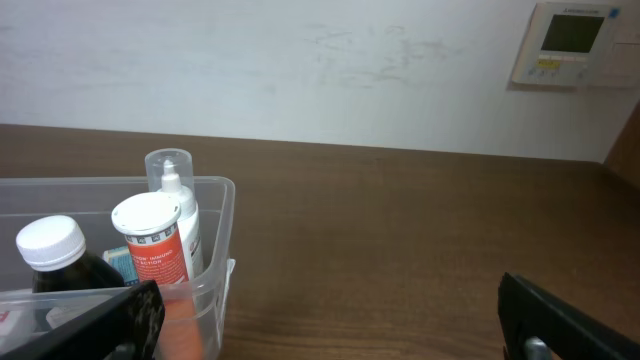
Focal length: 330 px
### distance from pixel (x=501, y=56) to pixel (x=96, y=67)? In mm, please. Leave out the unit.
696

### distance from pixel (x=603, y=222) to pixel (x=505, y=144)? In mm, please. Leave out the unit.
211

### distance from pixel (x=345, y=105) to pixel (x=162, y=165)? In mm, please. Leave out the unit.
420

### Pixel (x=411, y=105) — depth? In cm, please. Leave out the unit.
58.3

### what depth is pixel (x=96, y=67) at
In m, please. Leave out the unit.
0.567

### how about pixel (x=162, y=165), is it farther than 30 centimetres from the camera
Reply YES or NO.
NO

